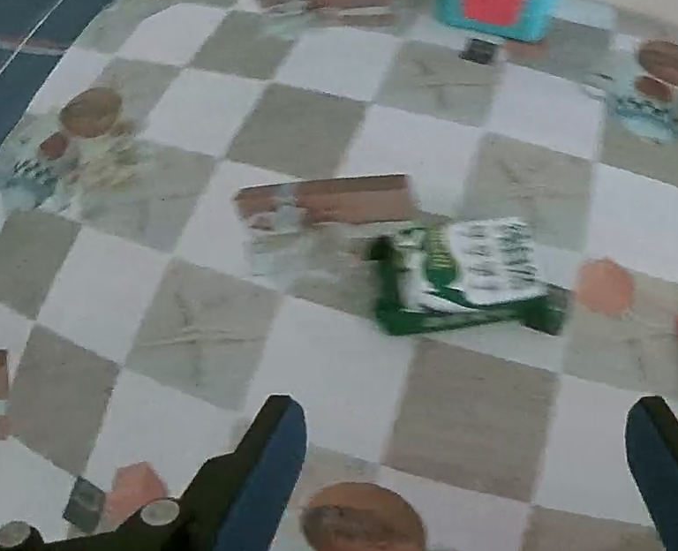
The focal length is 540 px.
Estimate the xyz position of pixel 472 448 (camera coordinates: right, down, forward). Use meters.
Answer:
(0.054, 0.073, 0.215)

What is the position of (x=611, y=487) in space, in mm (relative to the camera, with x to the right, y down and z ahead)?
(112, 93, 198)

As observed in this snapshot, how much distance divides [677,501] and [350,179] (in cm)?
22.8

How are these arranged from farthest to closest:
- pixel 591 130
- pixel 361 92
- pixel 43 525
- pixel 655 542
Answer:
pixel 361 92 → pixel 591 130 → pixel 43 525 → pixel 655 542

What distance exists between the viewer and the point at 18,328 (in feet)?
0.861

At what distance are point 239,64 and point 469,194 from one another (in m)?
0.170

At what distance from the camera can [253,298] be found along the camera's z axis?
0.836 feet

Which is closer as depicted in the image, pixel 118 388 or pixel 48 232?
pixel 118 388

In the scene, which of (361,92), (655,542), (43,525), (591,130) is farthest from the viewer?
(361,92)

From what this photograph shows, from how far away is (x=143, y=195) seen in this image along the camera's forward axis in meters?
0.287

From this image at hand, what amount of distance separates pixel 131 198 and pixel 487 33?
0.239 meters

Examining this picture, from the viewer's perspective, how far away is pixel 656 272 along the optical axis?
23.5 cm

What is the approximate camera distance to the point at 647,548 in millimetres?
184

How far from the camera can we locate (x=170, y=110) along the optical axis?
0.311 metres

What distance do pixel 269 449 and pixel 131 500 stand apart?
0.167 meters

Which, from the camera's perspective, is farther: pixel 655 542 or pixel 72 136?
pixel 72 136

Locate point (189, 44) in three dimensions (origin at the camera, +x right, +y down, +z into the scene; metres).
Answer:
(-0.108, -0.153, 0.337)

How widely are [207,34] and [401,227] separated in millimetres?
202

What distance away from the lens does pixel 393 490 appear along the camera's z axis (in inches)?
8.35

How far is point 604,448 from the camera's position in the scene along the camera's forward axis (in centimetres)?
20.6

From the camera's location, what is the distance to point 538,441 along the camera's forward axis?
21.2 centimetres

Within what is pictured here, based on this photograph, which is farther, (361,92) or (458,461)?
(361,92)

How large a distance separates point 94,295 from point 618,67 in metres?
0.338
